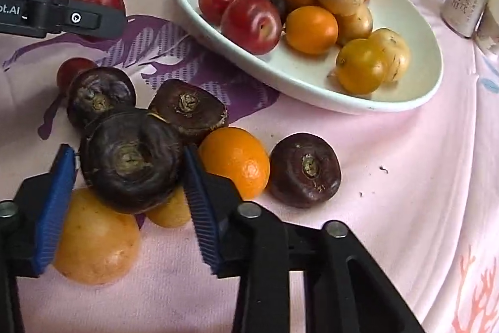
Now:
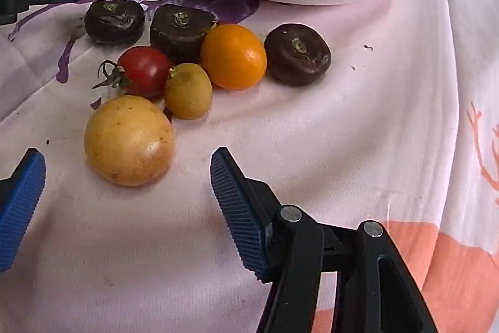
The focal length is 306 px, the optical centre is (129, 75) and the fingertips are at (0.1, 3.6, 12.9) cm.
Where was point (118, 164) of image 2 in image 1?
[70, 266]
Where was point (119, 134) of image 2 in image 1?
[77, 238]
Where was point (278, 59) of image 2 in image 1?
[282, 176]
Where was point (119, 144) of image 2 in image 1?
[75, 248]
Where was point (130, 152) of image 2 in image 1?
[85, 259]
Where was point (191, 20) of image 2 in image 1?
[197, 106]
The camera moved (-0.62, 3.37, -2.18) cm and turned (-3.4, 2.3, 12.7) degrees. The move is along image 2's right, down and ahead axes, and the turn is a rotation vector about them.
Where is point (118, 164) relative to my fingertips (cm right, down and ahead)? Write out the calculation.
Same point in image 1: (70, 266)
Lens distortion: too large to triangulate
Depth ≈ 12.5 cm
Right of the camera = (x − centre x) × depth ÷ focal length = (118 − 129) × 12.5 ÷ 306 = -0.4 cm
Down from the camera = (y − centre y) × depth ÷ focal length = (164 − 75) × 12.5 ÷ 306 = 3.6 cm
From the fingertips = (right, down, depth) − fingertips = (-0.4, 3.6, 12.5) − (0.1, 3.6, 12.9) = (-0.5, 0.0, -0.4) cm
Between the fingers? yes
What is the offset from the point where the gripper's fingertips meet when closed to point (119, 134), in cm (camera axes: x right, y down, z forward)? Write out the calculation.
Same point in image 1: (77, 238)
Lens distortion: too large to triangulate
Depth ≈ 12.7 cm
Right of the camera = (x − centre x) × depth ÷ focal length = (119 − 129) × 12.7 ÷ 306 = -0.4 cm
Down from the camera = (y − centre y) × depth ÷ focal length = (134 − 75) × 12.7 ÷ 306 = 2.4 cm
From the fingertips = (right, down, depth) − fingertips = (-0.4, 2.4, 12.7) − (0.1, 3.6, 12.9) = (-0.5, -1.2, -0.2) cm
Between the fingers? maybe
